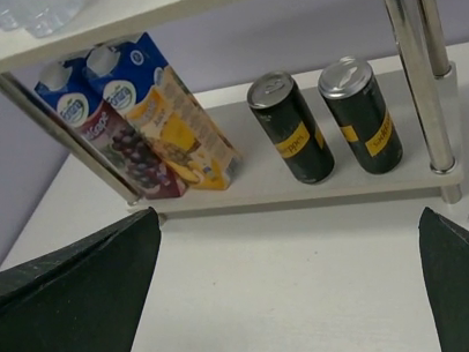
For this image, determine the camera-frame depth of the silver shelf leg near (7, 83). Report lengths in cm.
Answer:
52.0 centimeters or so.
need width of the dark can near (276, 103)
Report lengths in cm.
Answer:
About 5.5 centimeters across.
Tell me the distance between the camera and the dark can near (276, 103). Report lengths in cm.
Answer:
It's about 46.9 centimeters away.
